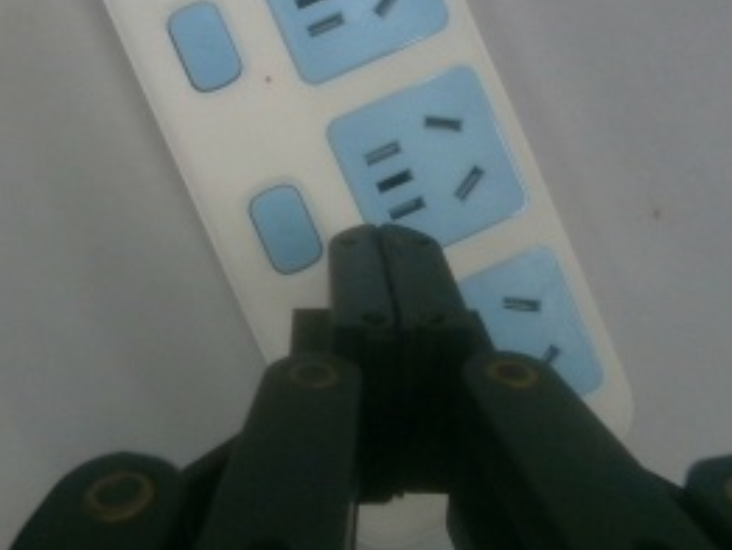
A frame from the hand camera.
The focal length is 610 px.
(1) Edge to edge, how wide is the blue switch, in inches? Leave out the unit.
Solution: 0.4
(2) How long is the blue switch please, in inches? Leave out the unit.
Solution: 0.7
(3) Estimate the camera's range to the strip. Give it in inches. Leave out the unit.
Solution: 5.0
